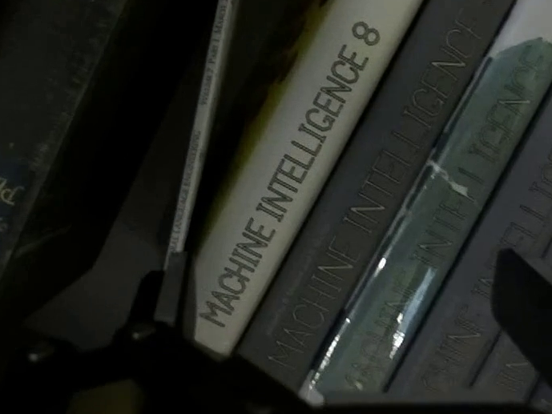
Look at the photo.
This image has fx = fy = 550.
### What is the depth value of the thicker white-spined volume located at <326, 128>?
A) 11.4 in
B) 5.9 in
A

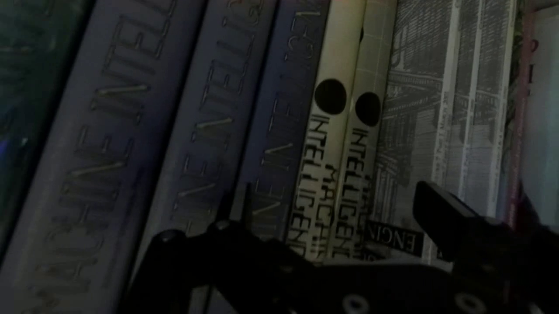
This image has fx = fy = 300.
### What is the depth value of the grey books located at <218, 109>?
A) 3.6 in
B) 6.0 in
B

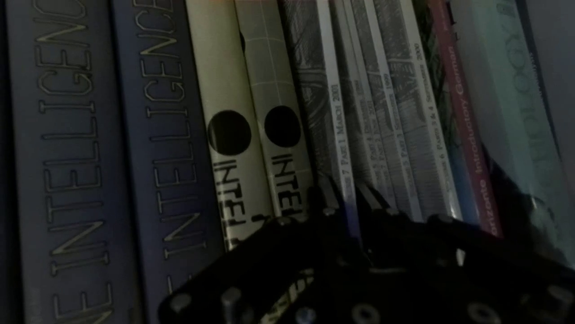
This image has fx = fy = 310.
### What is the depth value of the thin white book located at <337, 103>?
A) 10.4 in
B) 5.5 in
B

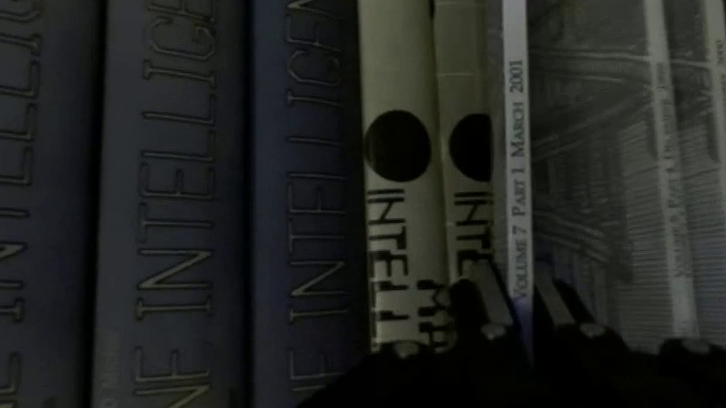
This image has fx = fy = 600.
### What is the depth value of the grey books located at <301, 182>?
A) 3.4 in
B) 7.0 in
B

